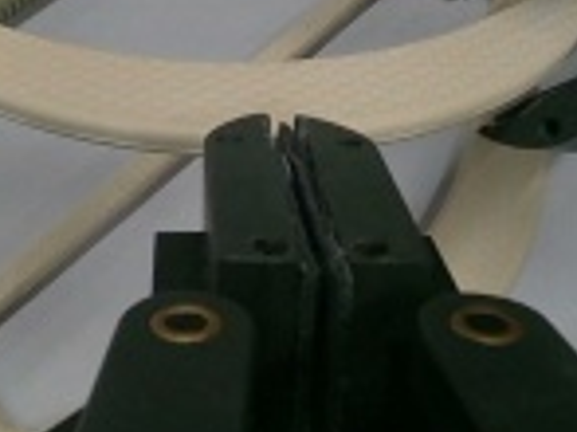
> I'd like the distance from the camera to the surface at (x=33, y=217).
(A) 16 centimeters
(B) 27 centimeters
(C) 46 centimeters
(A)
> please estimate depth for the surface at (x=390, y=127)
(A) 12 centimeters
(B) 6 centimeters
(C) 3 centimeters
(A)
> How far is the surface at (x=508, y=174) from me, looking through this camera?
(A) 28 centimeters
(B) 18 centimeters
(B)
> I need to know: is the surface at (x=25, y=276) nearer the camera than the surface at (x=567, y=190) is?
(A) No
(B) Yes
(B)
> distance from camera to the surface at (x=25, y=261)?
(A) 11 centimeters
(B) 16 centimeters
(B)
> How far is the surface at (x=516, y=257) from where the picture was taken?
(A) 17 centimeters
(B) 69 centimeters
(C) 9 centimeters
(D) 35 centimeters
(A)
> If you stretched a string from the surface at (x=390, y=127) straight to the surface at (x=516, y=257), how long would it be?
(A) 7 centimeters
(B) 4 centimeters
(A)
